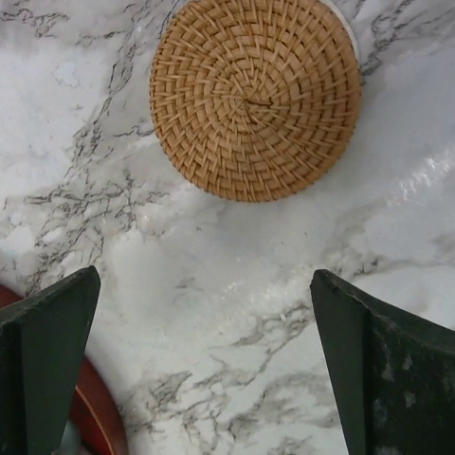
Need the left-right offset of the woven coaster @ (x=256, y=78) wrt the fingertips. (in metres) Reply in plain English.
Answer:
The lateral move that lines the hand up with the woven coaster is 0.024m right.
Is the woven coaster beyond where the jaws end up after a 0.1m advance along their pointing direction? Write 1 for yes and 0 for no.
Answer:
0
